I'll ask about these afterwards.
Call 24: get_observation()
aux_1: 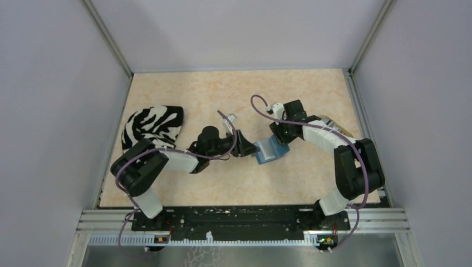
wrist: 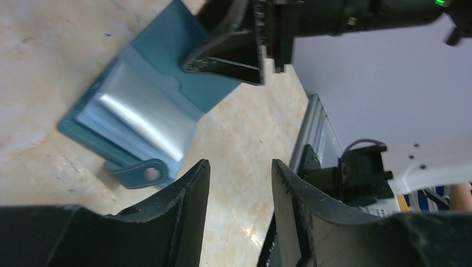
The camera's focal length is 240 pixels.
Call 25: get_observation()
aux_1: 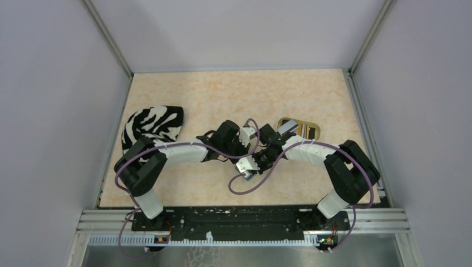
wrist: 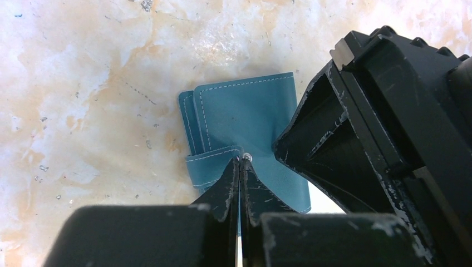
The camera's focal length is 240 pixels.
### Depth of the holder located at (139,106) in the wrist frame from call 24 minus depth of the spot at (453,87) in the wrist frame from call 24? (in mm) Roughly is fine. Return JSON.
{"estimate_mm": -354}

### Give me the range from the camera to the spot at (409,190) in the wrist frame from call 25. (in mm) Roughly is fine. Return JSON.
{"estimate_mm": 72}

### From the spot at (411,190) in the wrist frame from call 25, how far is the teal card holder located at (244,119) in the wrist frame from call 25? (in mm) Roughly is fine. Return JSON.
{"estimate_mm": 103}

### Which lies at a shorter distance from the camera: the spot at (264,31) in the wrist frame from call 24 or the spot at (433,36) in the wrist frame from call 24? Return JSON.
{"estimate": "spot at (264,31) in the wrist frame from call 24"}

